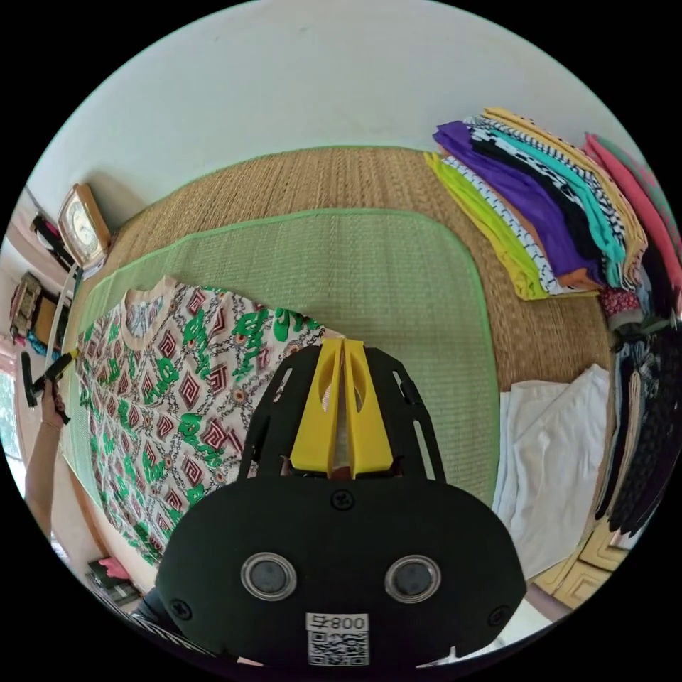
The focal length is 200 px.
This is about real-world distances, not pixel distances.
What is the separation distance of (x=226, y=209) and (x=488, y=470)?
22.82 inches

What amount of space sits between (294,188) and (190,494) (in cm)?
51.4

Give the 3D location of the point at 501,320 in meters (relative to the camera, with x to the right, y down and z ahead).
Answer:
(0.208, -0.034, 0.211)

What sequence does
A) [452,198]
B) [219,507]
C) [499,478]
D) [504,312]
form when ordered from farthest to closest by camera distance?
[452,198], [504,312], [499,478], [219,507]

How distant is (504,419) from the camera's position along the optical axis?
0.173 metres

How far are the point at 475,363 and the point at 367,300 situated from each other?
145 mm

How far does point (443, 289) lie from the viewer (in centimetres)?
22.2

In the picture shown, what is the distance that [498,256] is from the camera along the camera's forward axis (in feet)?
0.756

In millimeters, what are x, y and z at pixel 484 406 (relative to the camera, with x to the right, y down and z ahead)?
(160, 68, 185)

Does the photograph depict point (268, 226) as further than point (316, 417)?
Yes

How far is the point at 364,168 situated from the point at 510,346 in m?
0.396

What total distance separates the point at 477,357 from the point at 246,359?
26.8cm

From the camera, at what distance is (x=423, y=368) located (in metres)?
0.201

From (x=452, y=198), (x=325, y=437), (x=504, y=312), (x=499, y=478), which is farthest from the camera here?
(x=452, y=198)

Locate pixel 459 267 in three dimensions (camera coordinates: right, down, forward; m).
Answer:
(0.157, -0.106, 0.230)

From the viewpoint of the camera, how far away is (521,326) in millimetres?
206

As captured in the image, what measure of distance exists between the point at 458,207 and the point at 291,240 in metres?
0.286

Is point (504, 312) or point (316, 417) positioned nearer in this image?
point (316, 417)

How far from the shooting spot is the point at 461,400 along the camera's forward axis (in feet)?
0.621

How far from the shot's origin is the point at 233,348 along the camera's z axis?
0.219 metres

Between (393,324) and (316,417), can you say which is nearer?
(316,417)

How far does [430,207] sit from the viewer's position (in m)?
0.261

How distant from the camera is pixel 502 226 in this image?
0.210 metres
